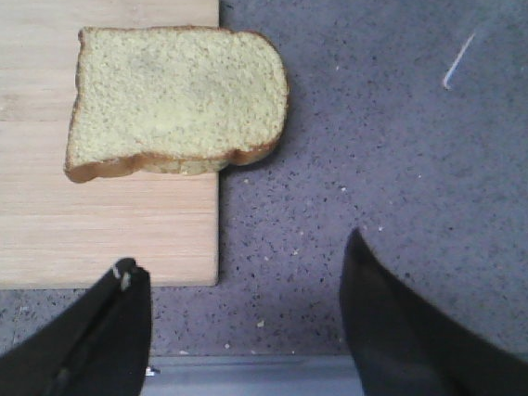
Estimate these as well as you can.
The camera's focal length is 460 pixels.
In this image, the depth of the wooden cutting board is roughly 277 mm.
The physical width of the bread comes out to 139 mm.
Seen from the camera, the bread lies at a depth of 302 mm.
